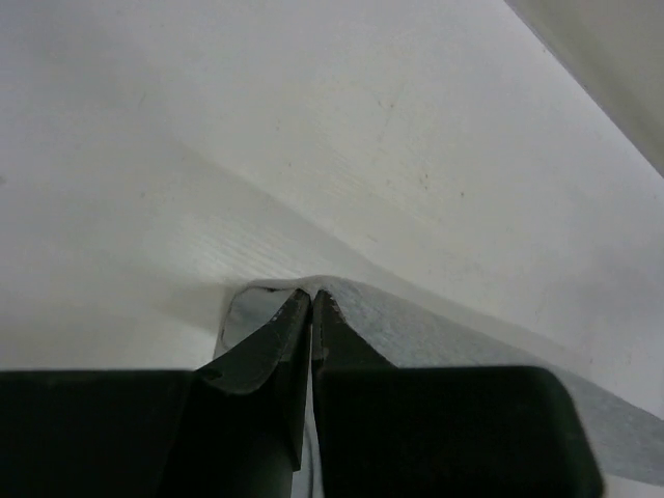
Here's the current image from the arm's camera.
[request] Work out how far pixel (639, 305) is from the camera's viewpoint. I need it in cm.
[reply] 46.3 centimetres
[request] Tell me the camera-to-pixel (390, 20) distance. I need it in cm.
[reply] 30.2 centimetres
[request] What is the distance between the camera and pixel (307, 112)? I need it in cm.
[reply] 26.3 centimetres
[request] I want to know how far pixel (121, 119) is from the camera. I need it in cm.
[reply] 20.9 centimetres
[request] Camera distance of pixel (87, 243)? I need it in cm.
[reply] 19.8 centimetres
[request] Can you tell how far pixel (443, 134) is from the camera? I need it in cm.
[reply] 32.2 centimetres
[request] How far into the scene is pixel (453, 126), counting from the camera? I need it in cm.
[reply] 32.9 centimetres
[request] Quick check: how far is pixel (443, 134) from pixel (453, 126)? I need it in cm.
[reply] 1.5 centimetres
